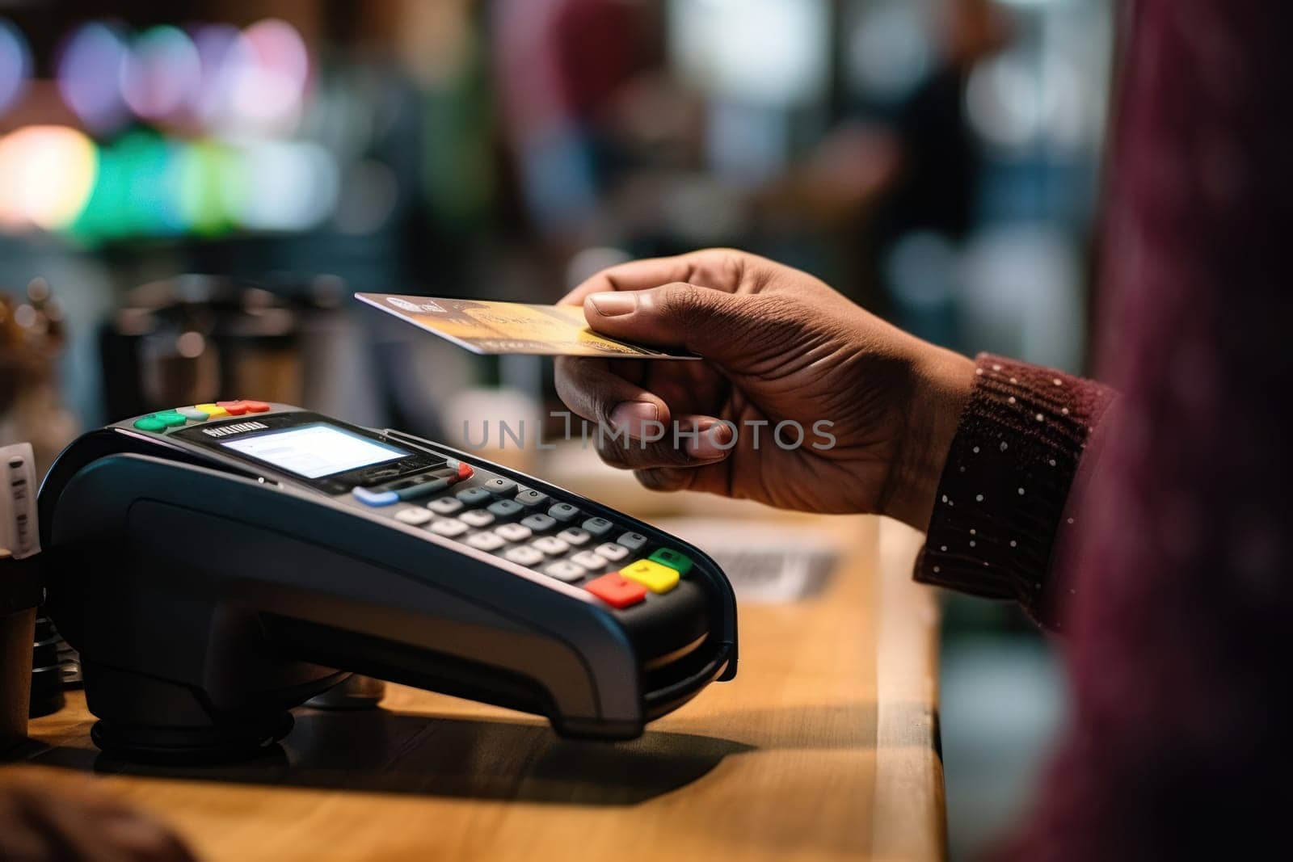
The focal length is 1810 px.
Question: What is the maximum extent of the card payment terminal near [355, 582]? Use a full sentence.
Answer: Lengthwise, the card payment terminal near [355, 582] comes in at around 157 mm.

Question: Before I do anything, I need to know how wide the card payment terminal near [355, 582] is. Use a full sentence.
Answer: The estimated width of the card payment terminal near [355, 582] is 72 mm.

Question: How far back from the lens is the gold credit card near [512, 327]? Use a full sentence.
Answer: Relative to the camera, the gold credit card near [512, 327] sits at a depth of 452 mm.

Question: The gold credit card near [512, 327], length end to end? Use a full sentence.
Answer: End to end, the gold credit card near [512, 327] spans about 86 mm.

